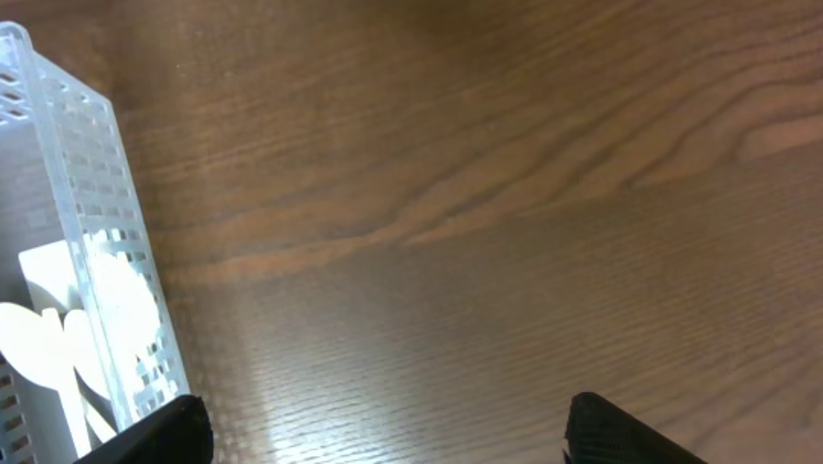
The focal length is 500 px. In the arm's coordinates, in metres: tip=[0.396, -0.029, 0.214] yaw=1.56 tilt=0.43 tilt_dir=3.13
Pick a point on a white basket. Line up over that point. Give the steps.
White basket: pixel (12, 173)
Going straight down, the gripper lands at: (380, 305)
Gap right in the image ≈ -0.239 m
Gap up in the image ≈ 0.083 m
Image right, in the arm's axes = (cos(yaw), sin(yaw)) = (cos(1.56), sin(1.56)) = (0.011, 1.000)
Image up, in the arm's axes = (-sin(yaw), cos(yaw)) = (-1.000, 0.011)
Move = gap right × image right + gap up × image up = -0.239 × (0.011, 1.000) + 0.083 × (-1.000, 0.011) = (-0.086, -0.238) m
Target = tip + move = (0.396, -0.029) + (-0.086, -0.238) = (0.310, -0.267) m
Length of the move = √((-0.086)² + (-0.238)²) = 0.253 m
Lined up to begin with (within 0.02 m)? 0.253 ≥ 0.02, so no
